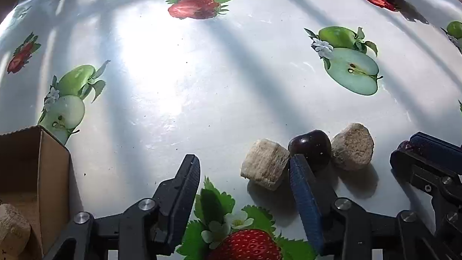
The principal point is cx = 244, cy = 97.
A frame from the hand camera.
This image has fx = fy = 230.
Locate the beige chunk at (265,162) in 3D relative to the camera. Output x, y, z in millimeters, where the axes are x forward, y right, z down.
(118, 11, 33)
